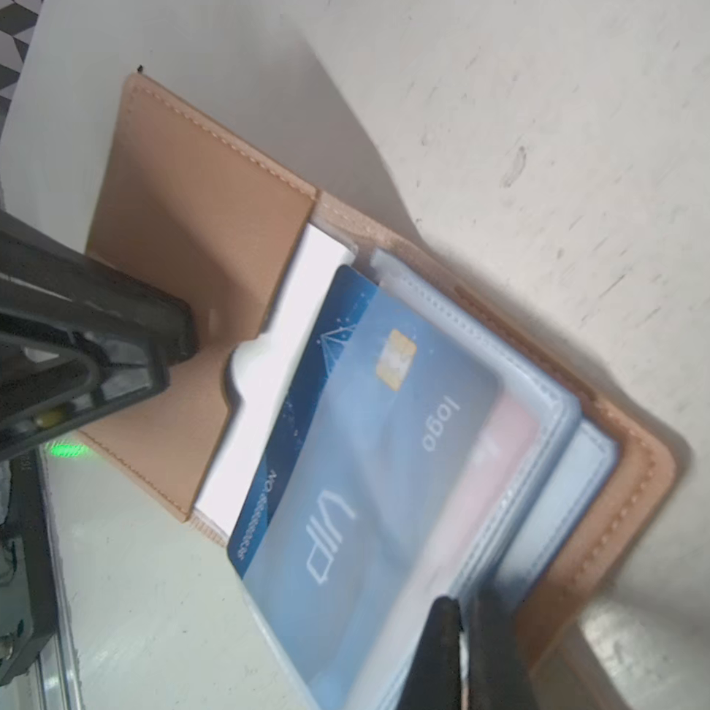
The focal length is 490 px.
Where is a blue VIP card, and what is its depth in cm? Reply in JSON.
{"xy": [392, 397], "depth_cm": 10.5}
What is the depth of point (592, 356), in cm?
9.6
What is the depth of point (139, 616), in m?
0.187
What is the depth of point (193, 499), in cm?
14.8
